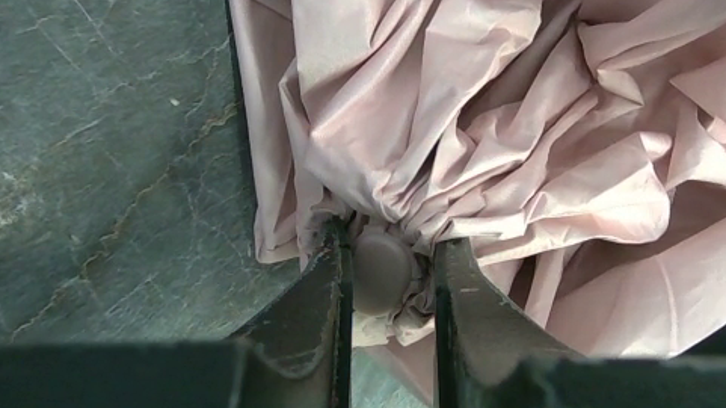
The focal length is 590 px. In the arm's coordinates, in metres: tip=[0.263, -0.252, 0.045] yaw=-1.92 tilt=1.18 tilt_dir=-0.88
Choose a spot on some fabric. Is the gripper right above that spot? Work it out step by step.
Fabric: at (535, 34)
Where the gripper would land: (399, 241)
Offset right in the picture ≈ 0.018 m
Offset up in the picture ≈ 0.052 m
Picture right, in the arm's axes = (cos(yaw), sin(yaw)) = (cos(-1.92), sin(-1.92)) = (-0.342, -0.940)
Picture up, in the arm's axes = (-sin(yaw), cos(yaw)) = (0.940, -0.342)
Move = offset right * picture right + offset up * picture up = 0.018 * (-0.342, -0.940) + 0.052 * (0.940, -0.342) = (0.043, -0.035) m
Goal = tip + move = (0.263, -0.252) + (0.043, -0.035) = (0.306, -0.287) m
Distance to move = sqrt(0.043^2 + (-0.035)^2) = 0.055 m
Lined up (within 0.02 m)? 0.055 >= 0.02, so no
